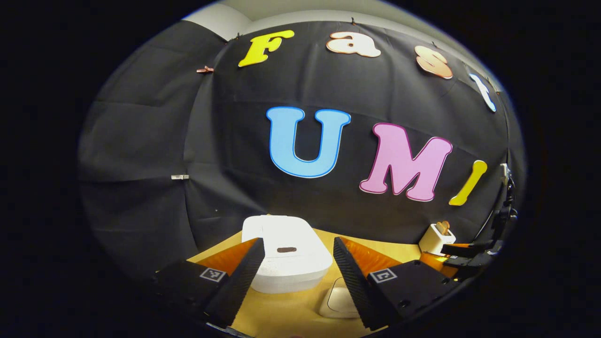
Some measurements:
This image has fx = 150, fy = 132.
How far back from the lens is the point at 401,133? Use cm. 44.0 cm
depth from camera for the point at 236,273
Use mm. 73 mm
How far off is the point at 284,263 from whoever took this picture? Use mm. 292 mm
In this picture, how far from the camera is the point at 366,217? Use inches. 24.2 in
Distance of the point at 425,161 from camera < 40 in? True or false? True
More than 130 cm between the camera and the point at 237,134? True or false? False
